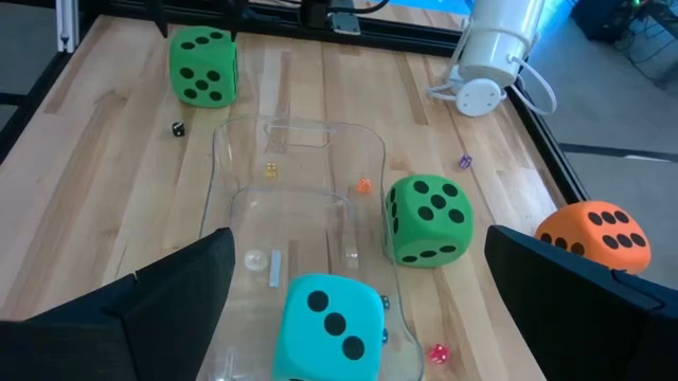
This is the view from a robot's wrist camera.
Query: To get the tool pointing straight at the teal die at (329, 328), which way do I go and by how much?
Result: Roughly 0.016m left and 0.132m down.
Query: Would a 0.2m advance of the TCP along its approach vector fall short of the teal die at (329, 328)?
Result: No
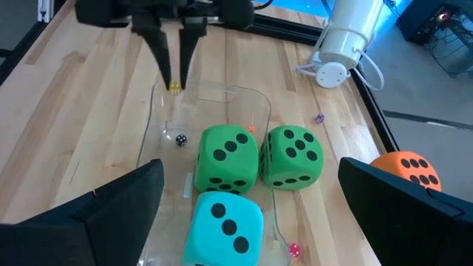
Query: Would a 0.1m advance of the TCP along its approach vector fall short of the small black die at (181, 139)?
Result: Yes
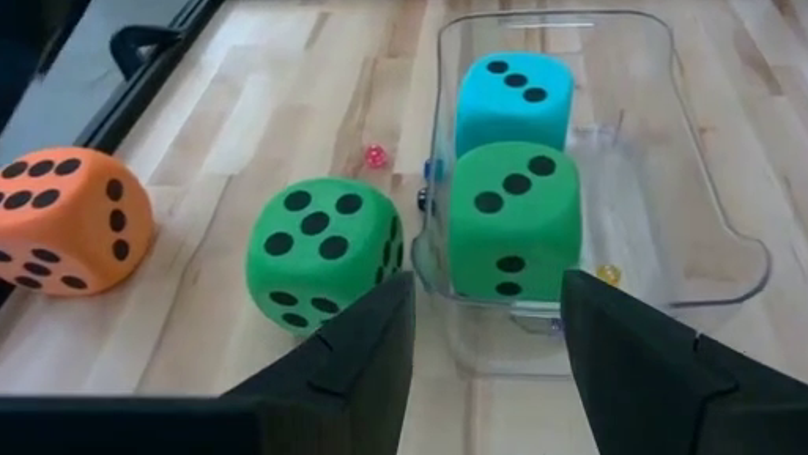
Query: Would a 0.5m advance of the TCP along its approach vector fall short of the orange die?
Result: No
